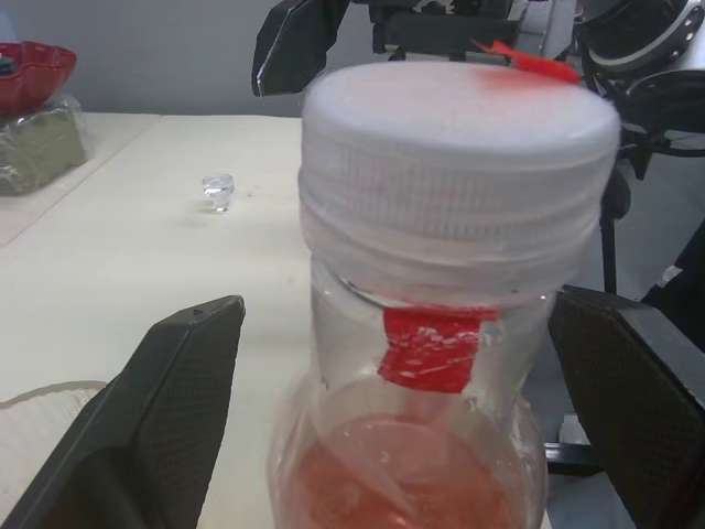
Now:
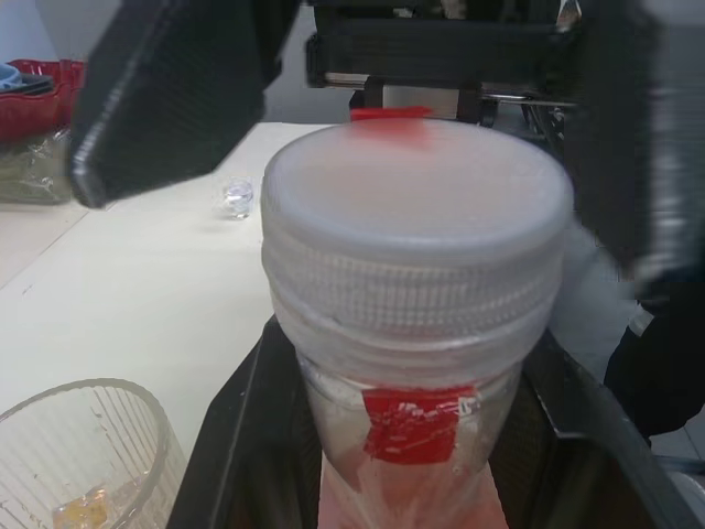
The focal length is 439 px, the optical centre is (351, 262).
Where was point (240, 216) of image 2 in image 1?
[220, 210]
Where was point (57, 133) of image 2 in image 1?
[21, 119]
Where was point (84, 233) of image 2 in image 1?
[51, 225]
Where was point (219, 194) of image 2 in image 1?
[199, 186]
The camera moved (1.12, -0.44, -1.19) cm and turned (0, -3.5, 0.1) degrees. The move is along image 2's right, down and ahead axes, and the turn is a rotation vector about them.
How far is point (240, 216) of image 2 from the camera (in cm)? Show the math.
Same point in image 1: (220, 210)
Lens distortion: small
Without the rotation = (220, 210) rotated by (0, 3.5, -0.1) degrees = (249, 211)
Disparity in x = 249 - 240 = 9 px, too small to triangulate
Depth by eye ~ 44.5 cm
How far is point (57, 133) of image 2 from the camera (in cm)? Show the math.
Same point in image 1: (21, 119)
Lens distortion: small
Without the rotation = (21, 119) rotated by (0, 3.5, -0.1) degrees = (61, 126)
Disparity in y = 126 - 133 = -7 px, too small to triangulate
Depth by eye ~ 46.1 cm
